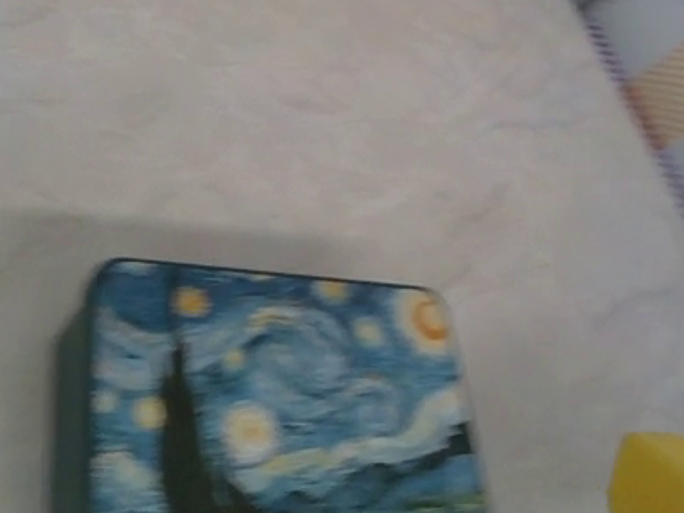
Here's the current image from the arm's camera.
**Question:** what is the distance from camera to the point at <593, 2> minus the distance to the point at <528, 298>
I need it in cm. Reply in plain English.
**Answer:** My estimate is 29.8 cm.

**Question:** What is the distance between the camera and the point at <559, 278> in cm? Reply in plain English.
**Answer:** Close to 54.4 cm.

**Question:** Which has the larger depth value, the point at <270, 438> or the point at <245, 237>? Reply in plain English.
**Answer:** The point at <245, 237> is the more distant one.

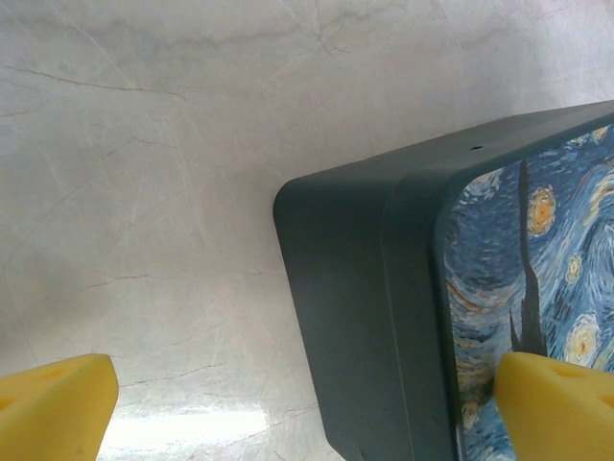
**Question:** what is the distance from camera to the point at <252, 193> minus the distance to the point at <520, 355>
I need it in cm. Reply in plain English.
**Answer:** My estimate is 4.8 cm.

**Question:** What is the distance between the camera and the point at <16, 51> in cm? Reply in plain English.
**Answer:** Close to 9.5 cm.

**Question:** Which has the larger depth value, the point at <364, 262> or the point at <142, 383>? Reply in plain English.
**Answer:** The point at <142, 383> is the more distant one.

